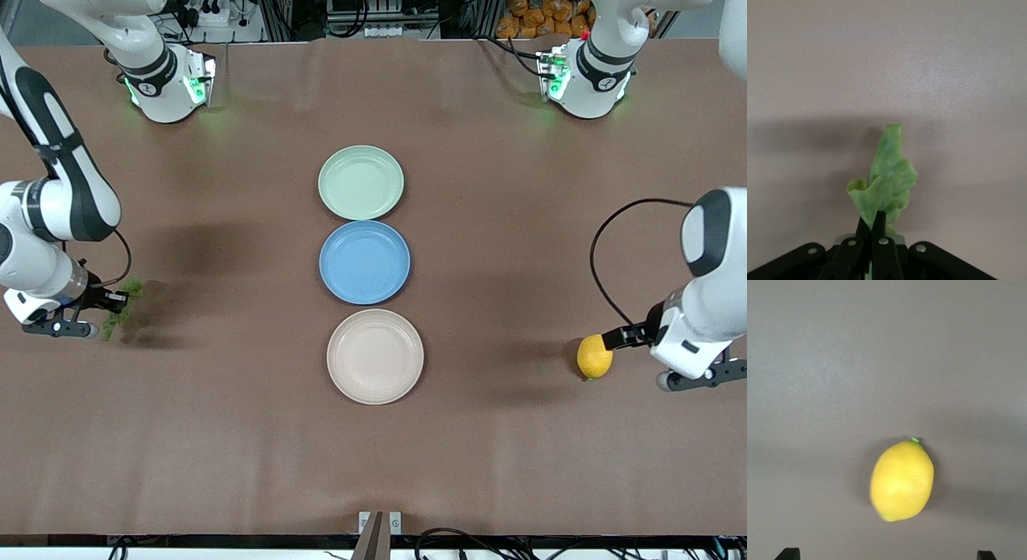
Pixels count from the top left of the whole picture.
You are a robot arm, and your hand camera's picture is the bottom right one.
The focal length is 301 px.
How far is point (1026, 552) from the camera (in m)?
0.36
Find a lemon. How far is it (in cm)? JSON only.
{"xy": [901, 480], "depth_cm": 30.2}
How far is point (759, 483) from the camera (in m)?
0.35
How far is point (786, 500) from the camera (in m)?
0.35
